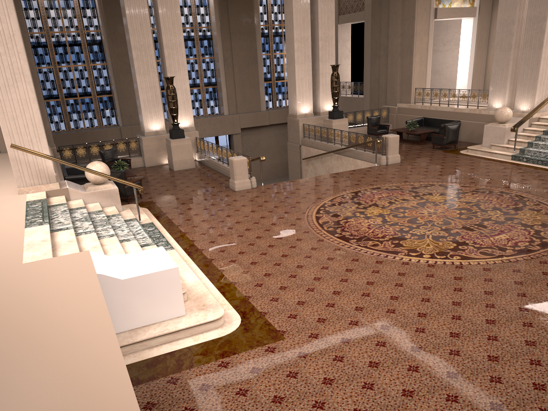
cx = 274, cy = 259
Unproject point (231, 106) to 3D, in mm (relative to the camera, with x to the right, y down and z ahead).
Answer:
(-2132, -7687, 23628)

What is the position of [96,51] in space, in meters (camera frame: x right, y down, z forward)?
(-7.85, -9.20, 20.86)

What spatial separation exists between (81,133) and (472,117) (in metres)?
16.1

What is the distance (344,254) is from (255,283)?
68.4 inches

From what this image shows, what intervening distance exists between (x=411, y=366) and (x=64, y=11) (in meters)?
21.5

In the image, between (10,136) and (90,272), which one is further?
(10,136)

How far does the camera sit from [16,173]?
351 inches

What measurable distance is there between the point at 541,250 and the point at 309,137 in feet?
37.7

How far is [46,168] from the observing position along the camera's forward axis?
911cm

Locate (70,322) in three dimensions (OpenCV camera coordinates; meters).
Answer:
(-1.83, 0.57, 4.25)

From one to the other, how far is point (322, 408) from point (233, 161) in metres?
8.59

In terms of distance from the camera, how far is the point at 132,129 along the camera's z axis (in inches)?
852

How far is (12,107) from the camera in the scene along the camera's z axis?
854 cm

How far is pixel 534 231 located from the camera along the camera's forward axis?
8.31 m

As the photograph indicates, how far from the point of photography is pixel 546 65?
13903mm

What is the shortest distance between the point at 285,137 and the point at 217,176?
42.0 ft

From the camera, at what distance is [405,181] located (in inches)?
476

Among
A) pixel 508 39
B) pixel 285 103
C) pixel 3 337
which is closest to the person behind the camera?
pixel 3 337

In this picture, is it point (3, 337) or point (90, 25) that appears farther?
point (90, 25)

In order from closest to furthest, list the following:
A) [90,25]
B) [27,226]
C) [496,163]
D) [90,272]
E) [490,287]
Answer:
[90,272] → [490,287] → [27,226] → [496,163] → [90,25]

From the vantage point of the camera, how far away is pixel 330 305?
6.27m

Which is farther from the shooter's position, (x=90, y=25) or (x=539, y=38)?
(x=90, y=25)

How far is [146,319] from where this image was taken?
5.74 metres
